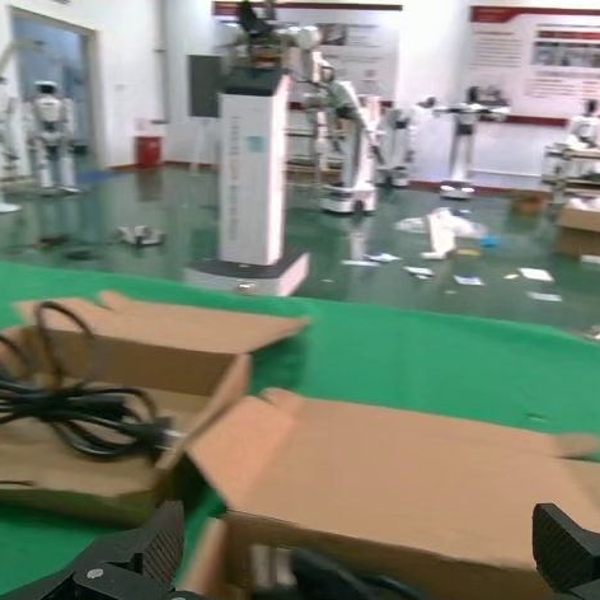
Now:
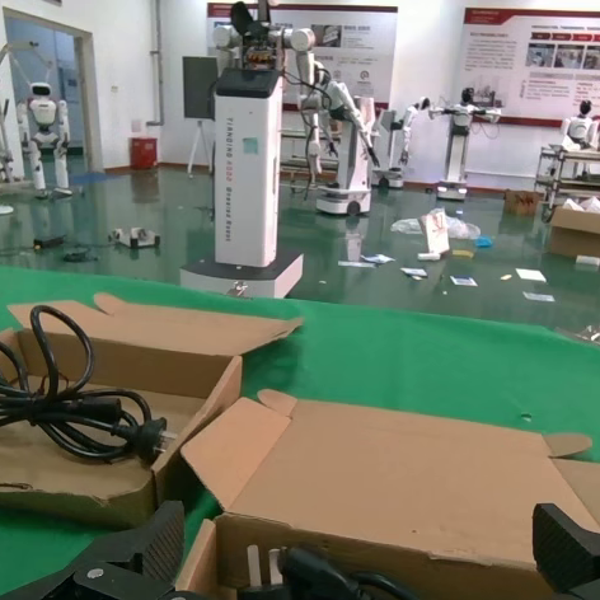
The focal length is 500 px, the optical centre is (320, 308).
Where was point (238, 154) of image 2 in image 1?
[243, 152]
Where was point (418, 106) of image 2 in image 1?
[423, 104]
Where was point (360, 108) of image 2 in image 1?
[365, 107]
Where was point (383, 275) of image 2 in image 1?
[387, 274]
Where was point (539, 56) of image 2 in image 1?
[546, 55]
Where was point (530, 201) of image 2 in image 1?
[536, 200]
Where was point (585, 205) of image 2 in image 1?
[591, 204]
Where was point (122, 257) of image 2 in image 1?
[127, 255]
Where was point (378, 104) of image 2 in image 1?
[383, 103]
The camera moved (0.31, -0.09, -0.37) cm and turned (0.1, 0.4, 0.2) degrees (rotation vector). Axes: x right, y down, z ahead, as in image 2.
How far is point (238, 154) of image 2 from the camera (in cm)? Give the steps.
In image 1: (243, 152)
Lens distortion: small
Corrected for the turn = (243, 152) rotated by (-0.1, -0.4, -0.2) degrees = (239, 153)
Disparity in x = 239 - 238 = 1 px, too small to triangulate
Estimated depth: about 245.3 cm
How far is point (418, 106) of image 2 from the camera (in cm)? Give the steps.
In image 1: (423, 104)
Lens distortion: small
Corrected for the turn = (423, 104) rotated by (-0.1, -0.4, -0.2) degrees = (419, 105)
Disparity in x = 419 - 418 = 1 px, too small to triangulate
Estimated depth: about 611.3 cm
